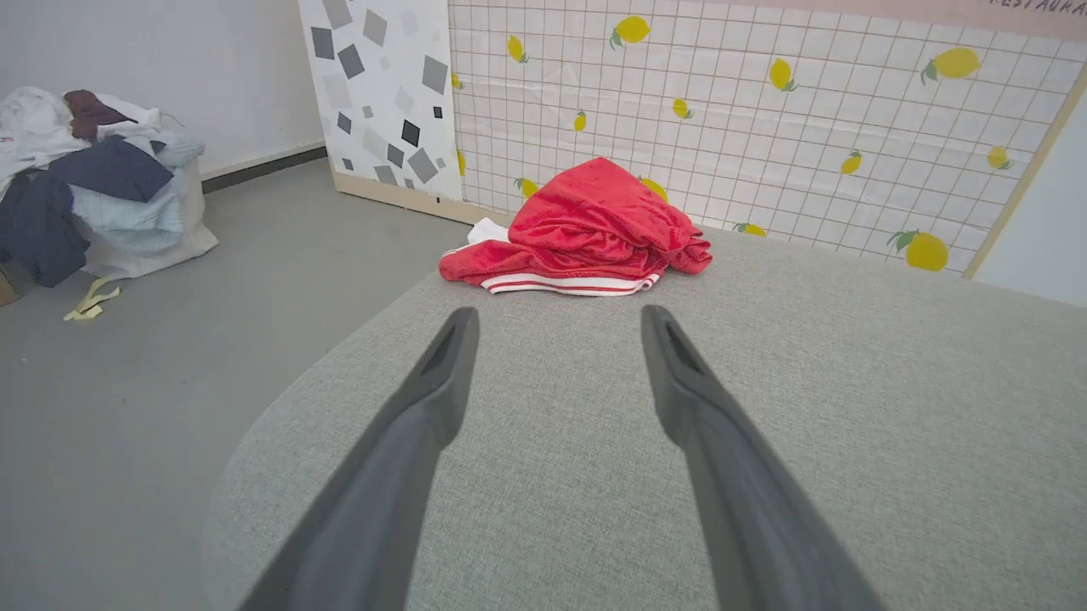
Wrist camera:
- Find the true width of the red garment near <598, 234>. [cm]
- 11.3 centimetres
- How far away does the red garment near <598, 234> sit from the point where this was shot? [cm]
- 35.3 centimetres
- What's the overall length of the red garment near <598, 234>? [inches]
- 9.0 inches
